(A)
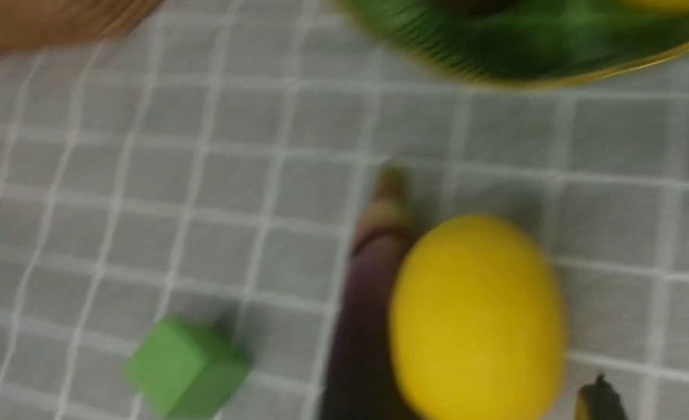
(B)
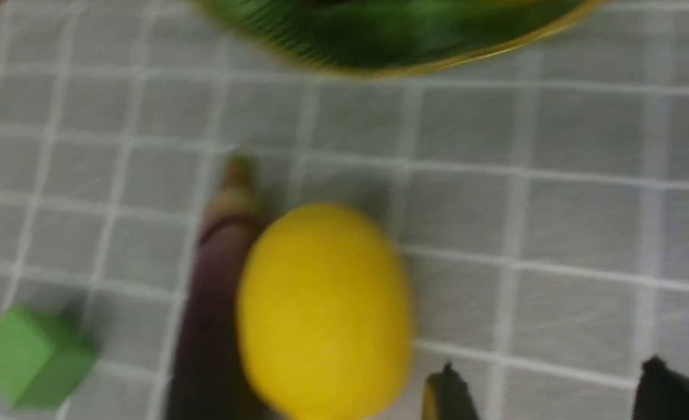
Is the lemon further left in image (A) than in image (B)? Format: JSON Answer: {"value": "no"}
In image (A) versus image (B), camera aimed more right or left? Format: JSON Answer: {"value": "left"}
